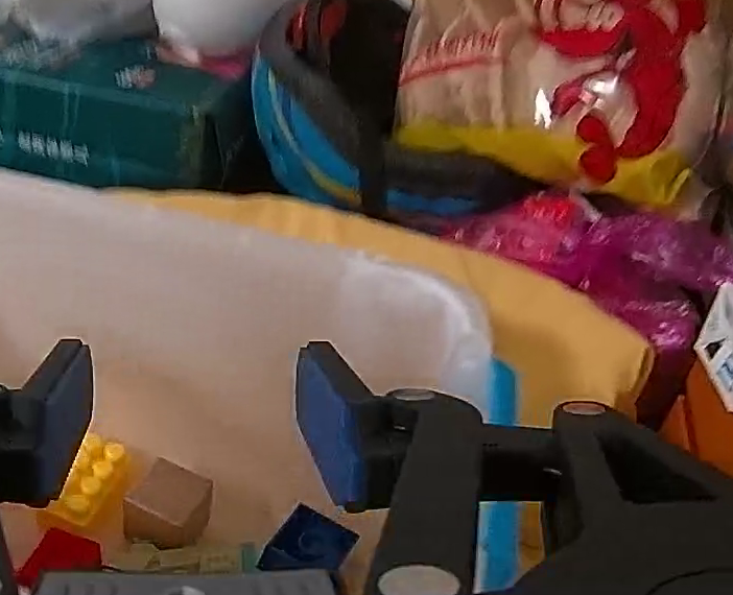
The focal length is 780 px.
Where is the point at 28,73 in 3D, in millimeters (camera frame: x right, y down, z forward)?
(-245, -162, 514)

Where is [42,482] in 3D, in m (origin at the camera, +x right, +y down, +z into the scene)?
(-0.040, 0.025, 0.092)

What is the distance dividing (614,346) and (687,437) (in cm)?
8.4

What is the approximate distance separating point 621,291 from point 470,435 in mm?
383

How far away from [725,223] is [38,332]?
1.279ft

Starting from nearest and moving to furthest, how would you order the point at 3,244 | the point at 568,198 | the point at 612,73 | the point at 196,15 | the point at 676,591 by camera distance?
the point at 676,591
the point at 3,244
the point at 612,73
the point at 568,198
the point at 196,15

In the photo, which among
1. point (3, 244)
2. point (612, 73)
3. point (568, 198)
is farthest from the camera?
point (568, 198)

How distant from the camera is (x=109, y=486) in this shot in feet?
1.068

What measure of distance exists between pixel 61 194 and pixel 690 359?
1.102ft

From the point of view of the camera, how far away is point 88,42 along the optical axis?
1.870 ft

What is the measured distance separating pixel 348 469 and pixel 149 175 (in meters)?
0.461

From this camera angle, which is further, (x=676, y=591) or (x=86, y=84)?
(x=86, y=84)

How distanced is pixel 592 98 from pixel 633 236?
3.40 inches

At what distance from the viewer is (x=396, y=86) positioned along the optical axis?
55.0cm

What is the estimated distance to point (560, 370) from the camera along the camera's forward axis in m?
0.355

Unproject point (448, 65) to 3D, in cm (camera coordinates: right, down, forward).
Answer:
(5.7, -15.0, 49.9)

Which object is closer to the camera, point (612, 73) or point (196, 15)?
point (612, 73)

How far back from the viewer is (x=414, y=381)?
0.971 ft

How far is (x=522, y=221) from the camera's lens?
0.477 meters

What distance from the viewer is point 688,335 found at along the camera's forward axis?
1.346ft

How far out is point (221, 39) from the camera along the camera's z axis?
55.7 centimetres

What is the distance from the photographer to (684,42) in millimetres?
420
